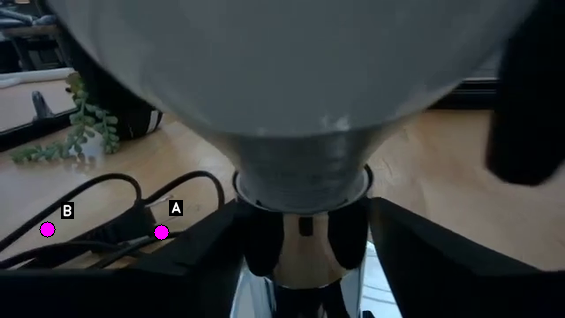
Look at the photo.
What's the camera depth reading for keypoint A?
19.2 centimeters.

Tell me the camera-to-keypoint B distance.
20.5 centimeters.

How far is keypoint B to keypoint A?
9.0 centimeters.

